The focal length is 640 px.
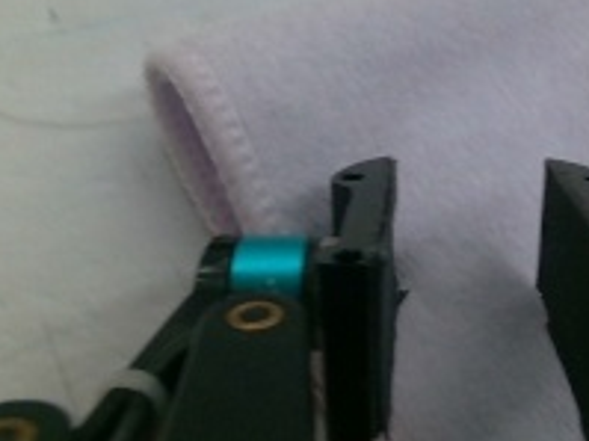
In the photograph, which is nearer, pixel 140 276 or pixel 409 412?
pixel 409 412

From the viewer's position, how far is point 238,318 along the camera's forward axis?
7.1 centimetres

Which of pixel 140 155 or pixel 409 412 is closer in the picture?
pixel 409 412

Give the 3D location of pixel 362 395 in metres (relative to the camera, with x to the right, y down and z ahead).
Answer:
(0.008, 0.019, 0.072)

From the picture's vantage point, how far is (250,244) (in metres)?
0.082

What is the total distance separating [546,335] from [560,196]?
23 millimetres

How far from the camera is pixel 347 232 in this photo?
2.93 inches

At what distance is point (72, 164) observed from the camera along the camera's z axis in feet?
0.378

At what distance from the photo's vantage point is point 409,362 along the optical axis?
88 mm

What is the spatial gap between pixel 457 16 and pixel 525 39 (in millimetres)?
19

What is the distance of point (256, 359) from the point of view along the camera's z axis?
0.064m

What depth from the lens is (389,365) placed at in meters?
0.077

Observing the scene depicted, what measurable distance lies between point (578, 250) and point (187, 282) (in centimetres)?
6.1

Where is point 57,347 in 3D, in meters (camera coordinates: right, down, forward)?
(-0.033, 0.018, 0.100)

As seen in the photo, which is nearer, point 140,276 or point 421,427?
point 421,427

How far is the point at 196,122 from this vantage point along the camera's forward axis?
0.096 metres

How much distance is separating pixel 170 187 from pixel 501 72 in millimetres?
67

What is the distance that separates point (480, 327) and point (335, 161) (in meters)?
0.033

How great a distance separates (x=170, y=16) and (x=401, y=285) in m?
0.077

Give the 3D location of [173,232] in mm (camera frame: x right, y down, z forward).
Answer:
(-19, 2, 109)

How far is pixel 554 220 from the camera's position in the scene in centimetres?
8.8
